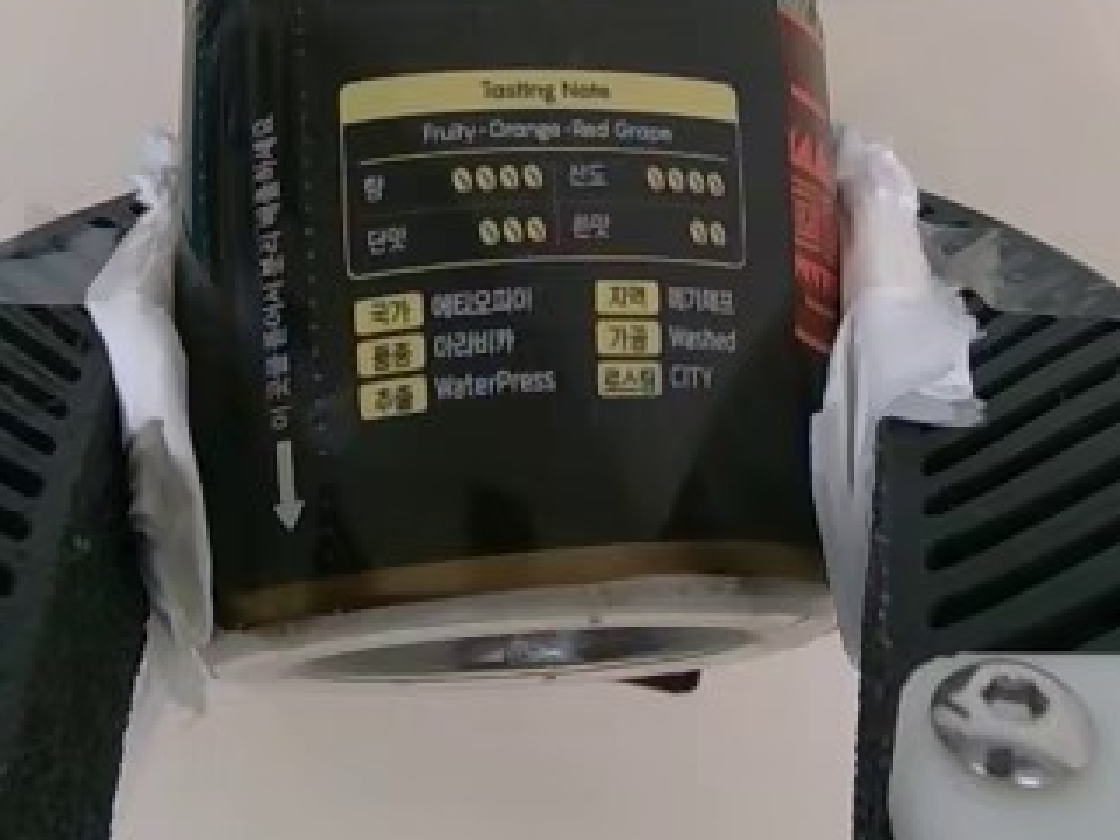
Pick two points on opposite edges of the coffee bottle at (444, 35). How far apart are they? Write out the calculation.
Actual size: about 5.0 cm
Edge pixels: (187, 35), (817, 35)
Apparent size = 817 - 187 = 630 px
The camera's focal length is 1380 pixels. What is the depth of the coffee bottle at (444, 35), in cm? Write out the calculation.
Distance from the camera = focal length * actual size / apparent size = 1380 * 5.0 / 630 = 11.0 cm
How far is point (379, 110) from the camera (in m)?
0.098
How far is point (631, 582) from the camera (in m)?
0.092
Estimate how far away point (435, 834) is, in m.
0.199
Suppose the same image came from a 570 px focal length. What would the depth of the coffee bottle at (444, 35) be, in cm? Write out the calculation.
Distance from the camera = focal length * actual size / apparent size = 570 * 5.0 / 630 = 4.5 cm
